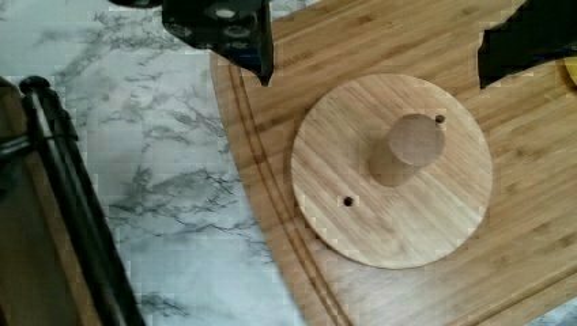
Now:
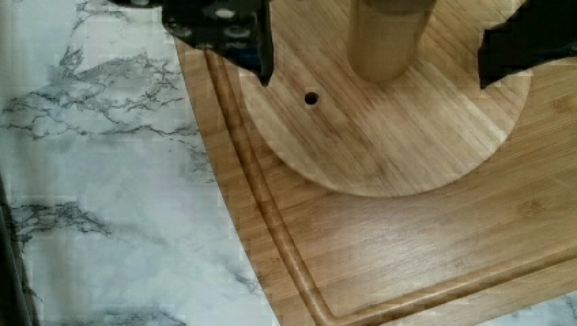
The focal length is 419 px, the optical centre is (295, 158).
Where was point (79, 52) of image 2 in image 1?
[148, 169]
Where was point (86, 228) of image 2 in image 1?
[167, 312]
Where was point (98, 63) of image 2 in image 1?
[165, 176]
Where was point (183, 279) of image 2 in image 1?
out of view
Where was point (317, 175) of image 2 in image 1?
[357, 256]
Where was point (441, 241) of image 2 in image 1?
[445, 293]
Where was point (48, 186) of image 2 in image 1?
[132, 281]
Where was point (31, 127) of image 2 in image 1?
[112, 232]
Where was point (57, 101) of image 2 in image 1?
[133, 210]
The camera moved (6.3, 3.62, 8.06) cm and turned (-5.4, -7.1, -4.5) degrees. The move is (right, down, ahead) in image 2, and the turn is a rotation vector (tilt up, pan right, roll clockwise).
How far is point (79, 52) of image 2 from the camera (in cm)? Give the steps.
Same point in image 1: (148, 169)
Lens distortion: small
Without the rotation = (148, 169) rotated by (5.4, 7.1, 4.5) degrees = (205, 121)
Shift in x = 205 - 79 = 126 px
Pixels from centre = 205 - 295 = -90 px
Depth = (focal length × move right - pixels from centre × move ahead) / shift = (419 × 6.3 - (-90) × 8.06) / 126 = (2639.7 - (-725.4)) / 126 = 3365.1 / 126 = 26.7 cm
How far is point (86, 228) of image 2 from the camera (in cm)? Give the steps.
Same point in image 1: (167, 312)
Lens distortion: small
Without the rotation = (167, 312) rotated by (5.4, 7.1, 4.5) degrees = (215, 257)
Shift in x = 215 - 86 = 129 px
Pixels from centre = 215 - 295 = -80 px
Depth = (focal length × move right - pixels from centre × move ahead) / shift = (419 × 6.3 - (-80) × 8.06) / 129 = (2639.7 - (-644.8)) / 129 = 3284.5 / 129 = 25.5 cm
